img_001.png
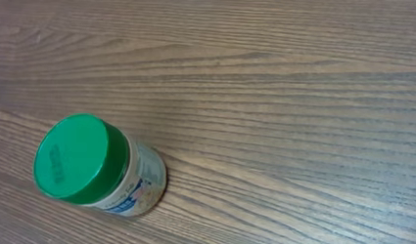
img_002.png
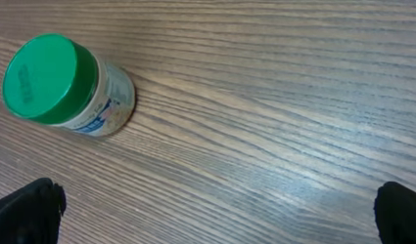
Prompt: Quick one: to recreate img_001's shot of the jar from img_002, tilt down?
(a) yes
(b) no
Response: b

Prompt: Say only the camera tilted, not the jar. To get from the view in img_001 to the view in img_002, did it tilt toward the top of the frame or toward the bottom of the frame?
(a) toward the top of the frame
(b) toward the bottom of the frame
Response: b

